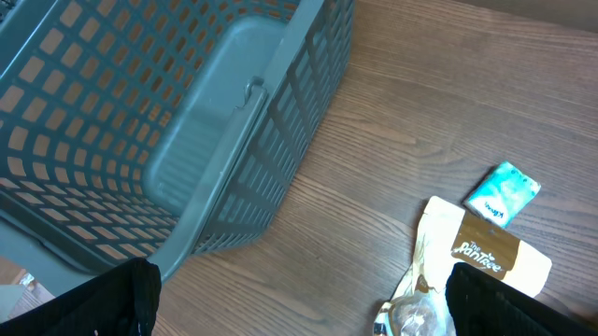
What is the Euclidean distance from the gripper fingertips to the teal packet (millimeters)? Leave out the unit.
Answer:
383
